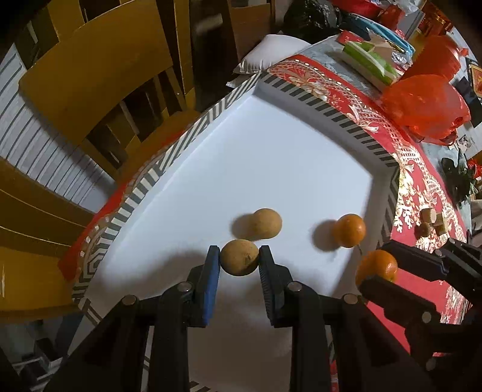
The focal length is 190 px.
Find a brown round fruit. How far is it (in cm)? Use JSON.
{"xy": [238, 253], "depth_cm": 10.7}
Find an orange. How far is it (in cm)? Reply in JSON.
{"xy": [348, 229], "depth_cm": 14.5}
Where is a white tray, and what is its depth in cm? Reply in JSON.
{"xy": [283, 153], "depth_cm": 19.4}
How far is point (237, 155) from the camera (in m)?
0.187
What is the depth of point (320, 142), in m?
0.205
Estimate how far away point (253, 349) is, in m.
0.131
